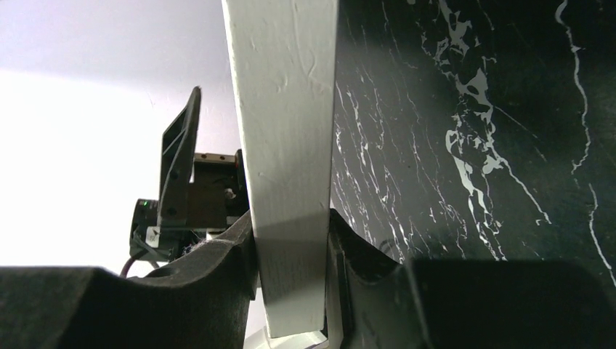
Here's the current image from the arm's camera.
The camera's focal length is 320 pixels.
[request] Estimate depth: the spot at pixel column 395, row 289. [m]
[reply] about 0.043 meters
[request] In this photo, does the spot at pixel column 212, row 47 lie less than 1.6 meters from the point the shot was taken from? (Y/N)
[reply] Y
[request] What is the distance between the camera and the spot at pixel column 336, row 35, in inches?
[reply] about 3.3 inches
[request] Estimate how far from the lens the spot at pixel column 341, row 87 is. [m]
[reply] about 0.424 meters
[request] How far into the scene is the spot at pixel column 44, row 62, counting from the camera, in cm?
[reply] about 68.9 centimeters
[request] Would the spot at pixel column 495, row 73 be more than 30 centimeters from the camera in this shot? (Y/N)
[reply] N
